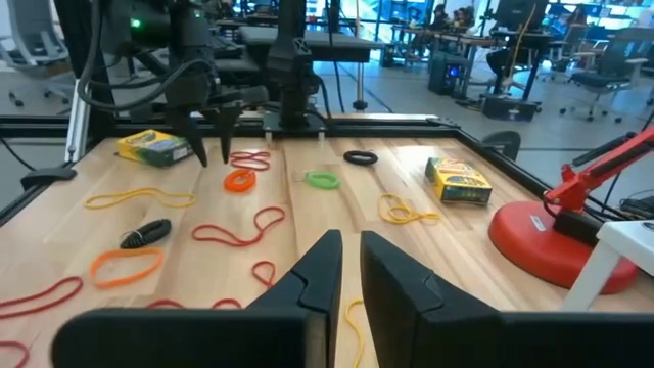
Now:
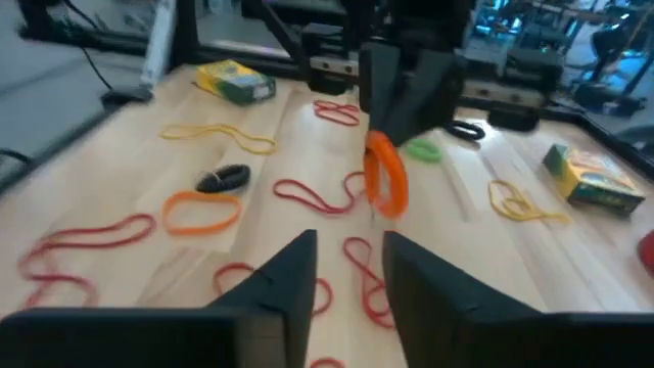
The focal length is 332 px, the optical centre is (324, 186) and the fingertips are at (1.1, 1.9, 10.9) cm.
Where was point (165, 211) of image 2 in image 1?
[92, 270]
